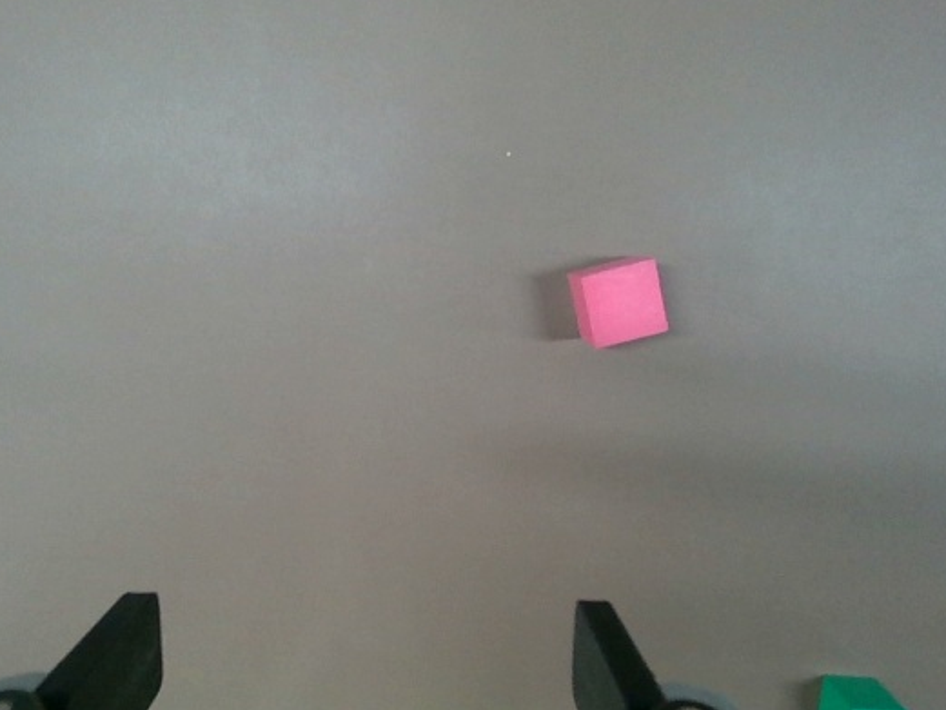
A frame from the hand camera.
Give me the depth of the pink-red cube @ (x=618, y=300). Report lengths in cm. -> Approximately 55.7 cm.
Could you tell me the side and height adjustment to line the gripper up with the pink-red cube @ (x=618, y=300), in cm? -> Right by 17.3 cm / up by 8.5 cm.
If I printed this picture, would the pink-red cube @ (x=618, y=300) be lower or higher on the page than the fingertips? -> Higher.
